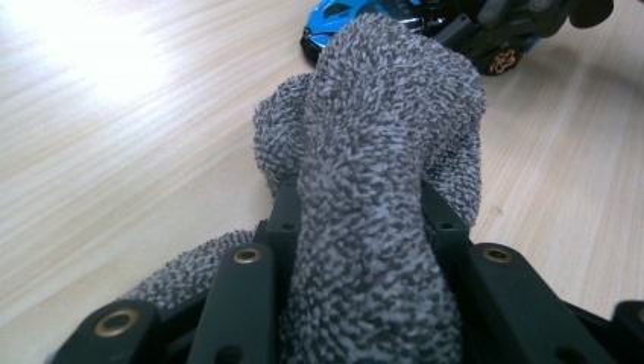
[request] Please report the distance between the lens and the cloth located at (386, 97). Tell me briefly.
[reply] Roughly 3.3 inches from the viewpoint.
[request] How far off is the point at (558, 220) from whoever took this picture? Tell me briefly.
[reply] 6.1 inches from the camera.
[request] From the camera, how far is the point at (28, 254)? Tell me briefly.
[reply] Looks like 4.8 inches.
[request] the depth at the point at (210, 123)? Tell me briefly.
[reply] Roughly 6.5 inches.
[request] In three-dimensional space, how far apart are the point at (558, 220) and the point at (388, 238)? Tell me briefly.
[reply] Around 5.4 inches, point to point.
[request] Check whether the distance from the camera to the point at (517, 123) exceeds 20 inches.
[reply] No.
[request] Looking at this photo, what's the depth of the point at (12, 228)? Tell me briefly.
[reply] Estimated at 4.9 inches.
